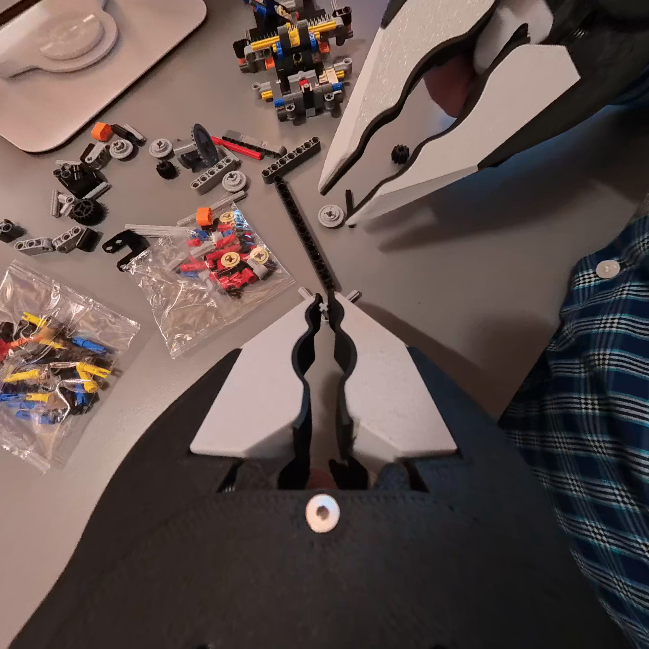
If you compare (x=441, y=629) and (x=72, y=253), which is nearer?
(x=441, y=629)

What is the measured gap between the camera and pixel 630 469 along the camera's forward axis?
115mm

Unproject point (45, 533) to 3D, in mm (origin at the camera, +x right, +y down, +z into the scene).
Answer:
(-159, 119, 155)

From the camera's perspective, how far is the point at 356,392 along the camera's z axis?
0.078 m

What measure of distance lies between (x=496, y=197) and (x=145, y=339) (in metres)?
0.270

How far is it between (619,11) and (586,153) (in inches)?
6.17

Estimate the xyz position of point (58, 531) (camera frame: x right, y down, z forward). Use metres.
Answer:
(-0.151, 0.118, 0.155)

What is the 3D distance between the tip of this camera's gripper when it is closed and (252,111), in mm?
198

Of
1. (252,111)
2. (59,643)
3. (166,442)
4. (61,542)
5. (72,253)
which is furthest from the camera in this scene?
(252,111)

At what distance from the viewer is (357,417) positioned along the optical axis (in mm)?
71

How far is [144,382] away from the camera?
17.6cm

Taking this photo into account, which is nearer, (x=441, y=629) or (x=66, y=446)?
(x=441, y=629)

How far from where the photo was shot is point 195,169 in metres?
0.221

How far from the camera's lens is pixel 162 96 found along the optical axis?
0.245 meters

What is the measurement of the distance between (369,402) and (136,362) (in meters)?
0.172

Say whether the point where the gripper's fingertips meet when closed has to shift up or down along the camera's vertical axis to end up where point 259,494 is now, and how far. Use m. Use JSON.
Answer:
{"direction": "down", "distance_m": 0.048}

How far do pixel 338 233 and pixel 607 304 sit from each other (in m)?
0.159

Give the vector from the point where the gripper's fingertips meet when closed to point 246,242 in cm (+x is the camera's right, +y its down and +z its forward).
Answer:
(-5.5, -4.3, 4.2)

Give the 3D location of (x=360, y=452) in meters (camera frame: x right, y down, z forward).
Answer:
(0.009, 0.033, 0.070)

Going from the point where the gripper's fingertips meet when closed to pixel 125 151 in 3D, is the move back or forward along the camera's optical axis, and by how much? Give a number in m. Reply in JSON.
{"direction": "forward", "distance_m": 0.071}

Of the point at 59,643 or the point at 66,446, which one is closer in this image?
the point at 59,643

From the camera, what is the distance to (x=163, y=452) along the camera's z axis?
6.3 centimetres

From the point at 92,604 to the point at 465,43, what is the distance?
7.45 inches

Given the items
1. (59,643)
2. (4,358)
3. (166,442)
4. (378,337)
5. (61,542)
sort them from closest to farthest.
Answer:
(59,643), (166,442), (378,337), (61,542), (4,358)

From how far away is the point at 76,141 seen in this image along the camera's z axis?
0.235 m

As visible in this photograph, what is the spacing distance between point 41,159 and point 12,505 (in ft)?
0.861

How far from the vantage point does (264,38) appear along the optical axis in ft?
0.760
